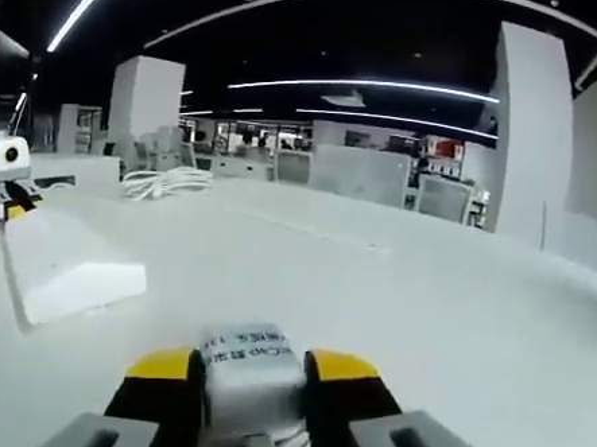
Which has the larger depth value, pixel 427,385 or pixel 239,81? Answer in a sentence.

Seen from the camera, of pixel 427,385 and pixel 239,81 the further one is pixel 239,81.

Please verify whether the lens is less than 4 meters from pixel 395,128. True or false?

false

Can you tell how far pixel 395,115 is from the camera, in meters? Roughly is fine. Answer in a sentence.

Measured from the camera, pixel 395,115 is 5.0 meters away.

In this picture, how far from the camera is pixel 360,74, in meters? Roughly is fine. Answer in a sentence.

The camera is separated from pixel 360,74 by 4.4 meters.

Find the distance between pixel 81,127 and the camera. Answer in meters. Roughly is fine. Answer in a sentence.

In this image, the depth of pixel 81,127 is roughly 4.2 meters.

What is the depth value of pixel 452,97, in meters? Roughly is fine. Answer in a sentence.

The camera sees pixel 452,97 at a depth of 4.1 meters.

